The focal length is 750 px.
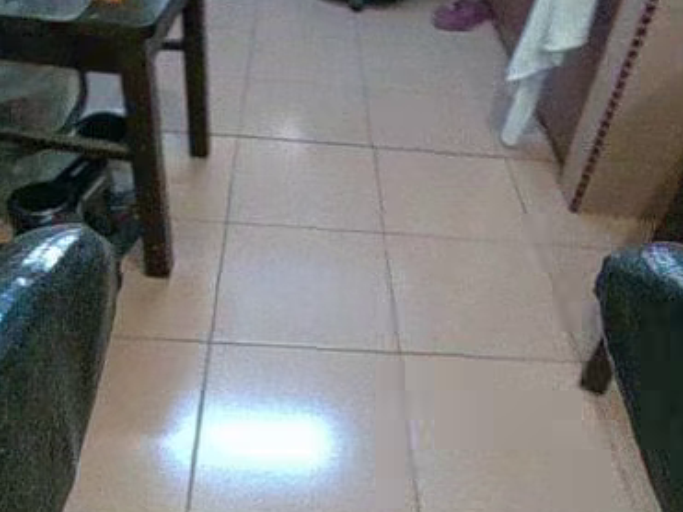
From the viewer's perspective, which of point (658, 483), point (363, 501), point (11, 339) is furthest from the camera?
point (363, 501)

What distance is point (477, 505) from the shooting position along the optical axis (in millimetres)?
922

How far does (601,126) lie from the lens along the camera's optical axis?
1.295 m

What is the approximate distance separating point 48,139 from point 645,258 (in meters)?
1.023

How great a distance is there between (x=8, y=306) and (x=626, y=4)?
4.324 ft

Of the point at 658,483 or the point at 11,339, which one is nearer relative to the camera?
the point at 11,339

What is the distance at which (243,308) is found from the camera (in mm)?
1125

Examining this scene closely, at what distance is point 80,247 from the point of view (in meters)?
0.086

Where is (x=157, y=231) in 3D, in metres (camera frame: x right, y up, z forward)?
(-0.271, 0.037, 1.096)

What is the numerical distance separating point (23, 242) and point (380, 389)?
975mm

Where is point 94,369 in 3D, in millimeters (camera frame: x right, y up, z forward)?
(-31, -14, 93)

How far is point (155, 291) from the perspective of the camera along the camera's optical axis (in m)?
1.132

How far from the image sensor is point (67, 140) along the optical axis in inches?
39.66

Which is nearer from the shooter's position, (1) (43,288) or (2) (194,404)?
(1) (43,288)

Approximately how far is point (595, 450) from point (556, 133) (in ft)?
2.339

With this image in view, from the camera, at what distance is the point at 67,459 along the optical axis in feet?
0.280

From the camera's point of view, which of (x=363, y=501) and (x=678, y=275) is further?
(x=363, y=501)

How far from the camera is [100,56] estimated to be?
905 mm

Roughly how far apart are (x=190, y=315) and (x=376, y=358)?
28.0 centimetres

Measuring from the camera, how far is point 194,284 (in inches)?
45.36

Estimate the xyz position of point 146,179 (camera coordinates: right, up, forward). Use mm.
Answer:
(-271, 107, 1033)

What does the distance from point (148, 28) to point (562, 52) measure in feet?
2.645

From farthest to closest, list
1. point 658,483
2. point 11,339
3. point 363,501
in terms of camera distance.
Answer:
1. point 363,501
2. point 658,483
3. point 11,339
